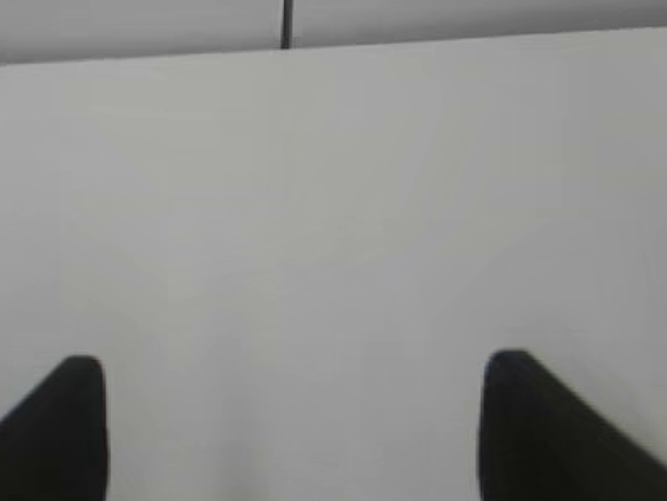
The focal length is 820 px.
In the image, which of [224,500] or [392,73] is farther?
[392,73]

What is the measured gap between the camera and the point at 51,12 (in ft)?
1.565

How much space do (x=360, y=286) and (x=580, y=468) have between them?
0.990ft

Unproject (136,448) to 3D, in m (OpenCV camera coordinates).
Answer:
(-0.077, 0.077, 0.330)

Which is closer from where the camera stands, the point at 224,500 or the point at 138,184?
the point at 224,500

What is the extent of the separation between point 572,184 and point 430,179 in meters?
0.074

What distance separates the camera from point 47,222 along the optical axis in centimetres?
40.3

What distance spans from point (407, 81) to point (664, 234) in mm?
166

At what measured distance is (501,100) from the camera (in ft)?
1.608

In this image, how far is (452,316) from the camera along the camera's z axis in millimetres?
383

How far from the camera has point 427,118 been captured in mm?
474

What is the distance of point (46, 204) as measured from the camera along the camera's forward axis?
411 mm

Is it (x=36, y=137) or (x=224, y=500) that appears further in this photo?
(x=36, y=137)

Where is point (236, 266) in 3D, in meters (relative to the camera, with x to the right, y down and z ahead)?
(-0.046, 0.008, 0.392)

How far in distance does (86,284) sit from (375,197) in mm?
151

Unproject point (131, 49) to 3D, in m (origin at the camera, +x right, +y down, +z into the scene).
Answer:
(-0.128, -0.127, 0.510)

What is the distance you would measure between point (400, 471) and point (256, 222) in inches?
5.57

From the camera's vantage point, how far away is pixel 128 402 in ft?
1.124

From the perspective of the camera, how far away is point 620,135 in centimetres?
47.4

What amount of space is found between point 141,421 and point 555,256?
20.9cm

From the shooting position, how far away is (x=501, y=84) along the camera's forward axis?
500 mm
